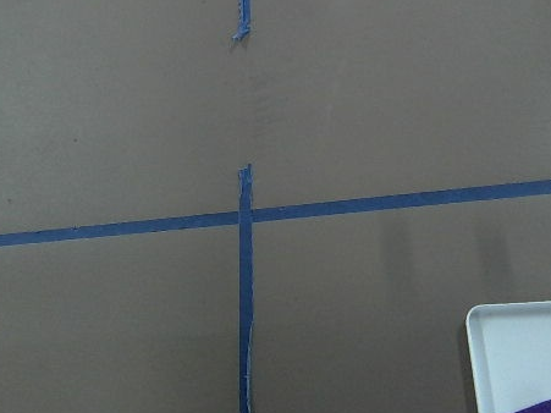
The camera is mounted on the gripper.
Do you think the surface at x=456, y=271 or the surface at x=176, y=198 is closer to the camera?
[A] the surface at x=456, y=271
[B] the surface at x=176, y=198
A
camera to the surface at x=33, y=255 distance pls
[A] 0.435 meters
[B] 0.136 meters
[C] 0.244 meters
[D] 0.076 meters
A
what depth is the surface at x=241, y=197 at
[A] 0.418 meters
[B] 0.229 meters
A
